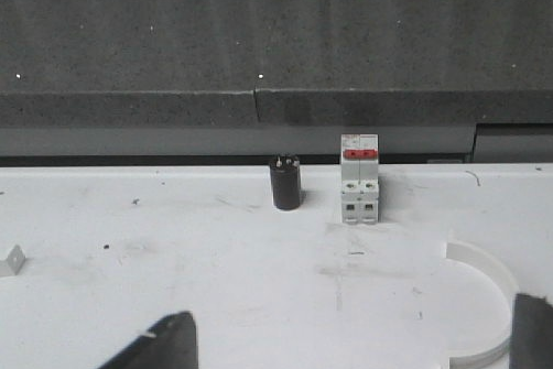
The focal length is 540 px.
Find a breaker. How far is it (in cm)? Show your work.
Position in the image: (359, 148)
Endpoints: (360, 134), (360, 221)
Size in the image = 221 − 134 = 87 px
Actual size ≈ 8.3 cm
Depth = focal length × actual size / size in the image = 540 × 8.3 / 87 = 51.5 cm
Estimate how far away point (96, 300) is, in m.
0.462
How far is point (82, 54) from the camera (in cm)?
59.8
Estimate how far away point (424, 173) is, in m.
0.584
